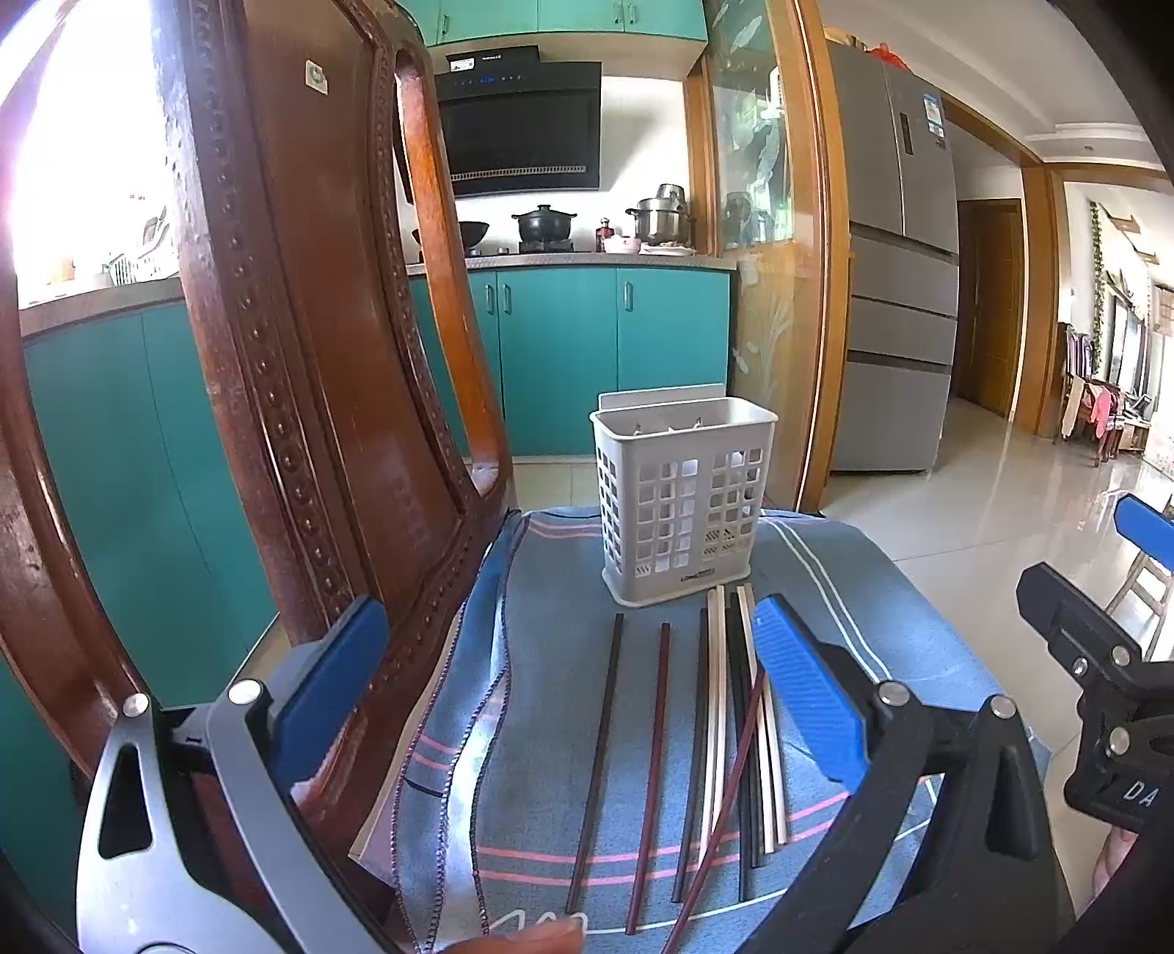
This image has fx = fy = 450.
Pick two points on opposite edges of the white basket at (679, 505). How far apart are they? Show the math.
Physical span: about 17.0 cm
Opposite edges: (683, 400), (686, 595)
Span in the image = sqrt((686 - 683)^2 + (595 - 400)^2) = 195 px
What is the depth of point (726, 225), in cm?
150.1
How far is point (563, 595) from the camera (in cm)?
37.4
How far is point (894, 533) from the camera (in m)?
1.19
